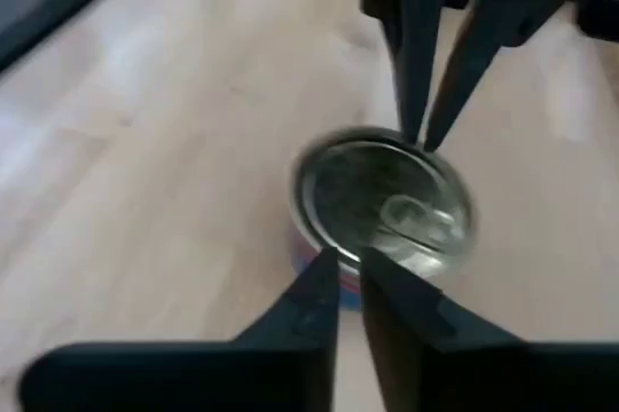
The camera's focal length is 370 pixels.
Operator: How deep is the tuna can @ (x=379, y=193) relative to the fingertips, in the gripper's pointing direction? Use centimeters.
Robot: 5.3 centimeters
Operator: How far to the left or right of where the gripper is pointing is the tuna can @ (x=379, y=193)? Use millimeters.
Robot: 19 millimeters right
